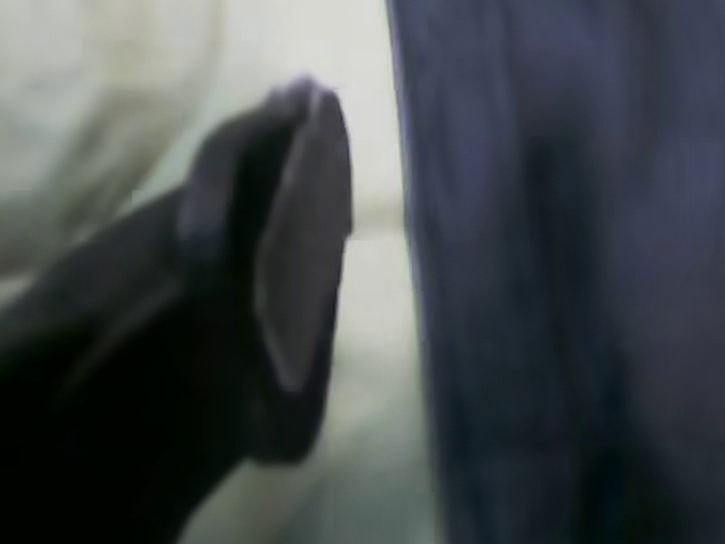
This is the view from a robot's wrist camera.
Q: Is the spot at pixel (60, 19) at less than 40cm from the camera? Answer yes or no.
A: yes
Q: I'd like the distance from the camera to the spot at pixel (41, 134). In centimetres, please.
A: 17.0cm
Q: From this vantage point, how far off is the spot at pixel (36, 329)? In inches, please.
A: 3.0in
